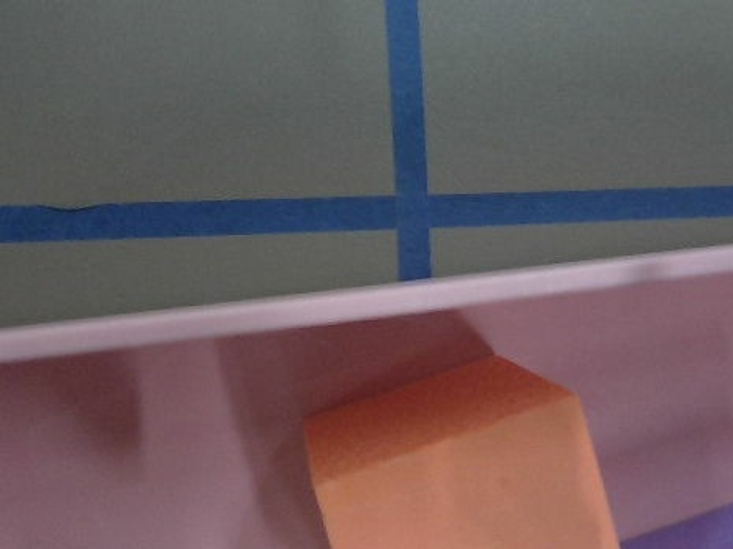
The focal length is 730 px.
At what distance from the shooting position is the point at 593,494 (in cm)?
16.4

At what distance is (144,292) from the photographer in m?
0.206

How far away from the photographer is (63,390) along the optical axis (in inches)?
7.98

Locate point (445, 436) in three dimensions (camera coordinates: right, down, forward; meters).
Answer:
(0.017, 0.035, 0.161)

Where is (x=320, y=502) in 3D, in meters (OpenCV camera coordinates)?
(-0.009, 0.048, 0.157)

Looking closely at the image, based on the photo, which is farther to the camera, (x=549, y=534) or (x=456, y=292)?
(x=549, y=534)

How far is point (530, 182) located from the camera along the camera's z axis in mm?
217

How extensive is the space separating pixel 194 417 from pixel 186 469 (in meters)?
0.015

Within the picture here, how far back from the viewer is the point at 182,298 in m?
0.207

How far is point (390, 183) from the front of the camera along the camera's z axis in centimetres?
21.2

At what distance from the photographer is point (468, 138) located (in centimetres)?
21.4

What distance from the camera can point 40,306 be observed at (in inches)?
7.97

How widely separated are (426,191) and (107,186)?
8.9 cm

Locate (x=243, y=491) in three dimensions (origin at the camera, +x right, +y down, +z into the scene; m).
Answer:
(-0.034, 0.061, 0.210)

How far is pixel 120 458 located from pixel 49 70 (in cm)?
10.7

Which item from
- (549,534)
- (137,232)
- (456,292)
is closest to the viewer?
(456,292)

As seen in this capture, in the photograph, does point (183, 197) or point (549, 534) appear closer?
point (549, 534)

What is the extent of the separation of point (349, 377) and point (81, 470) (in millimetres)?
76

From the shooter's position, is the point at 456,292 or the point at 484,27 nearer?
the point at 456,292

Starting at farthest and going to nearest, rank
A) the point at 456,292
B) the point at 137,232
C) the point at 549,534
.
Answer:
the point at 137,232, the point at 549,534, the point at 456,292

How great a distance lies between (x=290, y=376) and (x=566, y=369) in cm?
8.3

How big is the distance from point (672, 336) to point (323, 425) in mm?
110

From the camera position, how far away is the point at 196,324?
0.110m
